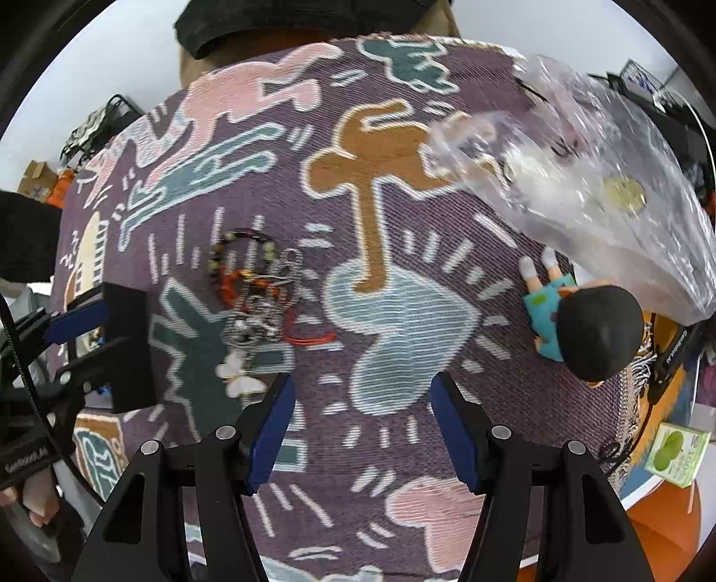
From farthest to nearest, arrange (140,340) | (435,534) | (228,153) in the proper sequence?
(228,153) > (140,340) > (435,534)

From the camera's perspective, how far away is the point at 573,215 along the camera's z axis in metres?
0.123

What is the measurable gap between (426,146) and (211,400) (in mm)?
287

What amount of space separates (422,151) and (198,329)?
24.9 cm

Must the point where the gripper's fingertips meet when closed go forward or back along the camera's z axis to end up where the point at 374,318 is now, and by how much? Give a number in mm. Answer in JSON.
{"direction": "forward", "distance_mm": 67}

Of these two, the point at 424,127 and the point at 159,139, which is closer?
the point at 424,127

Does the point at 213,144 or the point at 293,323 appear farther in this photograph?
the point at 213,144

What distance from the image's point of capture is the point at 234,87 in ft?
0.748

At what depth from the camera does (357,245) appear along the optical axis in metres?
0.204

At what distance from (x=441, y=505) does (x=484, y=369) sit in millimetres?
115

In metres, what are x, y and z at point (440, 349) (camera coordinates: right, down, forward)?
(0.055, 0.029, 0.189)

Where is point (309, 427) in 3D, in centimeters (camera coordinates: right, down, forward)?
(-3.9, 9.0, 19.1)

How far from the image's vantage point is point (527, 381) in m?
0.178

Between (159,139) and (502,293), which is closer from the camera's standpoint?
(502,293)

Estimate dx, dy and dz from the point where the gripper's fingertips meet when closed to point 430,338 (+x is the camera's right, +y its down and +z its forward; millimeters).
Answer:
(47, -15, 62)

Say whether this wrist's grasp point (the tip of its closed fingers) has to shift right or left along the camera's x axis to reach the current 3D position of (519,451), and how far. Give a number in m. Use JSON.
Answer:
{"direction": "right", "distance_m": 0.045}

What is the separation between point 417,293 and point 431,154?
0.408ft

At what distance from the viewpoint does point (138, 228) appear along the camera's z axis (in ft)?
0.756

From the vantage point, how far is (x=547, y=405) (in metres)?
0.173

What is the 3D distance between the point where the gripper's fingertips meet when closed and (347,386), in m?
0.067

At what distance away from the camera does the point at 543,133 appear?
155mm

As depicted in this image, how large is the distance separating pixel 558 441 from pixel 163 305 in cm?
37.7

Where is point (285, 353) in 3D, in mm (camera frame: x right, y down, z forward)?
(-57, 34, 199)

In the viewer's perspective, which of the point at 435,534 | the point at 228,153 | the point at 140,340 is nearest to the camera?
the point at 435,534

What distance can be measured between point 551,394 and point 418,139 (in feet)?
0.800

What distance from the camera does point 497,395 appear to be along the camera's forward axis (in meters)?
0.180

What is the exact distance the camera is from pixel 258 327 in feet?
0.640
